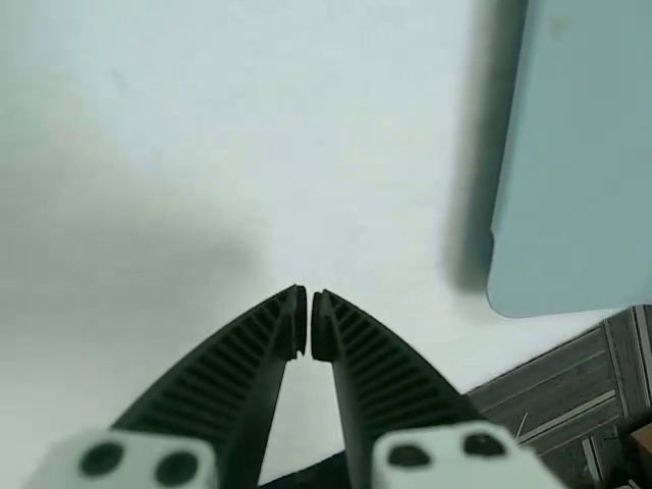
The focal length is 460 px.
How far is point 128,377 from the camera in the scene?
6.41 inches

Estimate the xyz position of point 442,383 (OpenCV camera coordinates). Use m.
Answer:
(0.024, 0.029, 0.093)

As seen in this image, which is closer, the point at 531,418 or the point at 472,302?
the point at 472,302

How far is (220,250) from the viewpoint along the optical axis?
0.153 meters

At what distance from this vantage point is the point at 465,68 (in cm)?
14.7

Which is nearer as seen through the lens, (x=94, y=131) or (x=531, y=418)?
(x=94, y=131)

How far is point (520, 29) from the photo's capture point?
14.7 centimetres

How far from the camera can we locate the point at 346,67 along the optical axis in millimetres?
140

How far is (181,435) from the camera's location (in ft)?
0.268

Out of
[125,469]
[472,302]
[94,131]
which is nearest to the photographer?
[125,469]

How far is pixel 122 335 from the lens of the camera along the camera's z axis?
0.157m

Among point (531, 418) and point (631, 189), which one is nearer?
point (631, 189)

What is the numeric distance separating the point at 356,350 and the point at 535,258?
3.79 inches

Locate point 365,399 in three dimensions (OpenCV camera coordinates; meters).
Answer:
(0.009, 0.031, 0.090)

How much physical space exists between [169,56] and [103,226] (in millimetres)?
55

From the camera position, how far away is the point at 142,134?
13.6cm

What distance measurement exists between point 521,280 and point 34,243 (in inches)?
6.42

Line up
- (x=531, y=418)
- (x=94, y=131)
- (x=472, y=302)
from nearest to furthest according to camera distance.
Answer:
1. (x=94, y=131)
2. (x=472, y=302)
3. (x=531, y=418)

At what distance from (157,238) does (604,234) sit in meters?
0.157

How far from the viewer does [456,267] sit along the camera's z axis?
6.79 inches

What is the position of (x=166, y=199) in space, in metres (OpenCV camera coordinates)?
(-0.048, -0.012, 0.144)

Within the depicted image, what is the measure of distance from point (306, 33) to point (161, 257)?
0.270 ft
